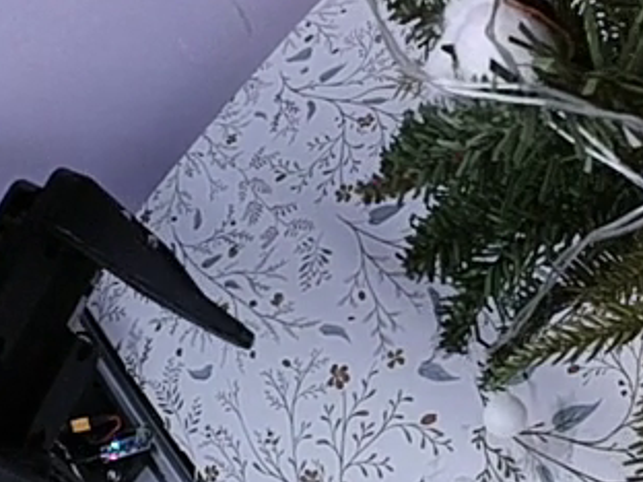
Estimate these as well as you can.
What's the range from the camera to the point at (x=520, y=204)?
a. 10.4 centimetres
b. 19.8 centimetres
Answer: b. 19.8 centimetres
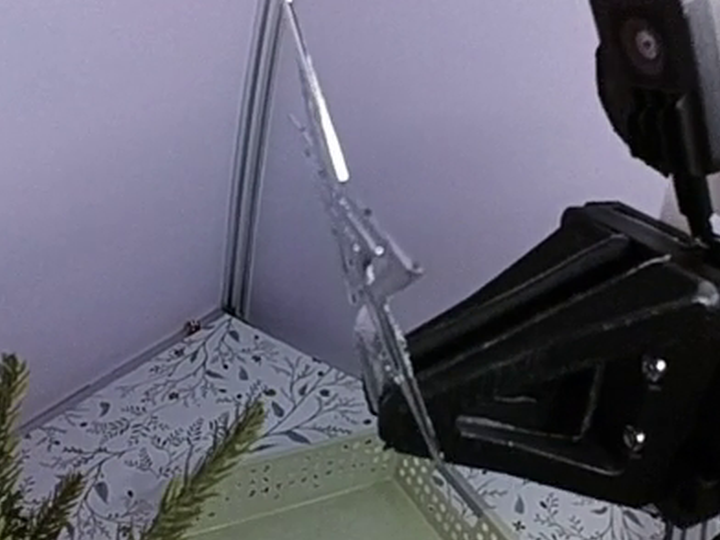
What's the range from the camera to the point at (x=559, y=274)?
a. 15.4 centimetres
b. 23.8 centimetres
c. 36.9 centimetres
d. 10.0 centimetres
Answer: a. 15.4 centimetres
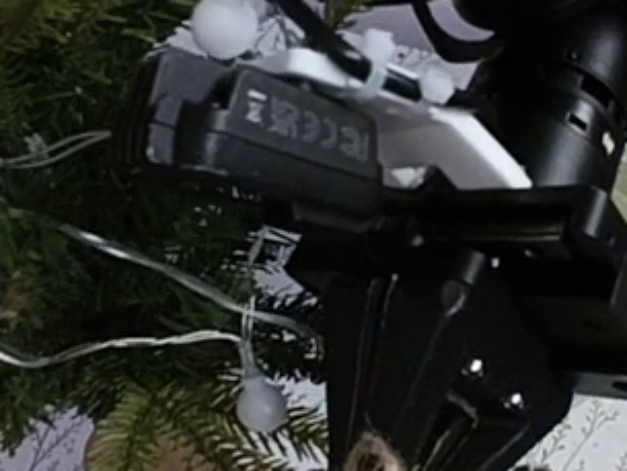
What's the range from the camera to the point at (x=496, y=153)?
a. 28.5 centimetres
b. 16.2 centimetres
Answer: b. 16.2 centimetres
